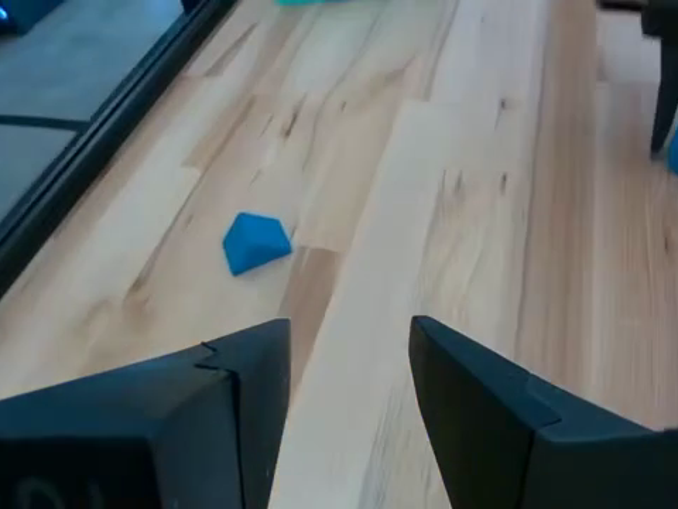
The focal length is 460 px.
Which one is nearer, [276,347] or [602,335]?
[276,347]

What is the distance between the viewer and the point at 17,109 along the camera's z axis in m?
2.26

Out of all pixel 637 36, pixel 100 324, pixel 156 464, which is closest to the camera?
pixel 156 464

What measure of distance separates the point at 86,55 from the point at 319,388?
2919 mm

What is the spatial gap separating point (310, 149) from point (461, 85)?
0.418 feet

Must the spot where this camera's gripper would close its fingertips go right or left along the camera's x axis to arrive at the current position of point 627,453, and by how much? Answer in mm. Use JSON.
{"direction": "right", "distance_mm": 25}

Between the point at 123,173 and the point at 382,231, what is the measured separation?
223 millimetres

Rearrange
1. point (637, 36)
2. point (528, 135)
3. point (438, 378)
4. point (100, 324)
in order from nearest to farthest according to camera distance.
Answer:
point (438, 378)
point (100, 324)
point (528, 135)
point (637, 36)

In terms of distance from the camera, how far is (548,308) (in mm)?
241

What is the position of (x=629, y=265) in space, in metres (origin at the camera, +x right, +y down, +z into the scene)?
(0.151, 0.006, 0.249)

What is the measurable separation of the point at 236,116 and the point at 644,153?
0.964 feet

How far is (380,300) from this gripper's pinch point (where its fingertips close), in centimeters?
15.0

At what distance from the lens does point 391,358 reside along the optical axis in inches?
9.34

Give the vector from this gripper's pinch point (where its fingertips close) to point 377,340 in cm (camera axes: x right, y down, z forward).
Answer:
(1.8, 2.5, 13.4)

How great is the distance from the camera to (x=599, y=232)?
263 millimetres

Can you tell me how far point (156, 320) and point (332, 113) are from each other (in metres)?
0.21

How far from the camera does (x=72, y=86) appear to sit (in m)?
2.30

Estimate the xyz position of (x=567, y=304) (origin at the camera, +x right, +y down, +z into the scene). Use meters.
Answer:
(0.116, 0.026, 0.241)

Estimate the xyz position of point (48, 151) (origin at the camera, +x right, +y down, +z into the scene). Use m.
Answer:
(-1.317, -0.465, 1.977)

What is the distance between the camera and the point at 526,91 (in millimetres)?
343

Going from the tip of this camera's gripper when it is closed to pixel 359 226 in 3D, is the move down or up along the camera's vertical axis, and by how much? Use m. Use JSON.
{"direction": "up", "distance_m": 0.038}

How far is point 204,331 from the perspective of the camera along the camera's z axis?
0.864ft

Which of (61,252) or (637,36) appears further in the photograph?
(637,36)

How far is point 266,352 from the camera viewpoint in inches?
3.29

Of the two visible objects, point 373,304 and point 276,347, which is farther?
point 373,304

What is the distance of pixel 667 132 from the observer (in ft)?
0.92

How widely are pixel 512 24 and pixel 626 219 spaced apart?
218 millimetres
